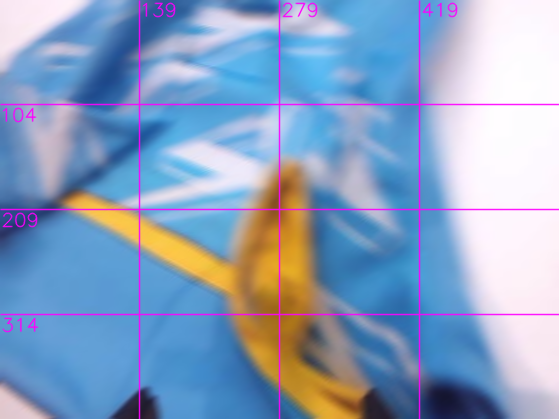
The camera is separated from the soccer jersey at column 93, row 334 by 13 inches.
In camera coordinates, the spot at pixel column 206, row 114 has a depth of 13 inches.
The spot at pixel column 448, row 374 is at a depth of 9 inches.
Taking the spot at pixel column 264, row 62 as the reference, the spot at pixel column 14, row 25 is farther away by 5 inches.
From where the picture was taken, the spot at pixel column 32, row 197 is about 15 inches away.
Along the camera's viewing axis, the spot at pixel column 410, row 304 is 10 inches out.
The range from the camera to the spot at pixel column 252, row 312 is 10 inches.
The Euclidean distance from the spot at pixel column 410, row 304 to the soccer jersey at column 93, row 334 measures 8 inches.
